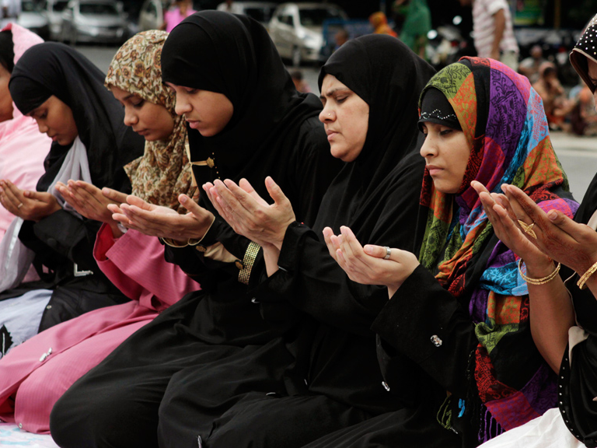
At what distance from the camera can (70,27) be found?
1919 centimetres

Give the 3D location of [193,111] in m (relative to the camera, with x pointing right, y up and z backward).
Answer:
(-0.34, 0.37, -2.67)

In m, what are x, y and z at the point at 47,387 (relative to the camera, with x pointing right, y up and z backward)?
(-0.88, -0.58, -2.86)

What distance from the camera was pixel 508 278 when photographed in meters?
1.74

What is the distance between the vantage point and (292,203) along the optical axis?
273 cm

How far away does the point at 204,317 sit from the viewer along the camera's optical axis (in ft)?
9.20

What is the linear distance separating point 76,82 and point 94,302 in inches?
35.5

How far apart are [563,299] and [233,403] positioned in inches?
43.8

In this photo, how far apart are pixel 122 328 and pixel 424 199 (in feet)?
4.74

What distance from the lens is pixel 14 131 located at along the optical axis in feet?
12.5

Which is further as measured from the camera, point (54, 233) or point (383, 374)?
point (54, 233)

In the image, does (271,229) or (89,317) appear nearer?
(271,229)

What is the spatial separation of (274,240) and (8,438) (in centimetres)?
135

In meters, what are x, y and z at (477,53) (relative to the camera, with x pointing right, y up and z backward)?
(1.67, 1.59, -7.49)

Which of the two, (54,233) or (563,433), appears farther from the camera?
(54,233)

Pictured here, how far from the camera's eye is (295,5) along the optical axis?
1735cm

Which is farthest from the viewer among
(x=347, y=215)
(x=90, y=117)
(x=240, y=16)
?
(x=90, y=117)

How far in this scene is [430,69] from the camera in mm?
2440

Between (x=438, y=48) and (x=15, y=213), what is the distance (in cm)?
1167

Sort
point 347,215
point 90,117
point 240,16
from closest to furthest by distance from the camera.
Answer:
1. point 347,215
2. point 240,16
3. point 90,117

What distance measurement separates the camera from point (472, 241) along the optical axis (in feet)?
6.16

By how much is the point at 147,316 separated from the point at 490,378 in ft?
5.48

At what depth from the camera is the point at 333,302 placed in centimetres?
211
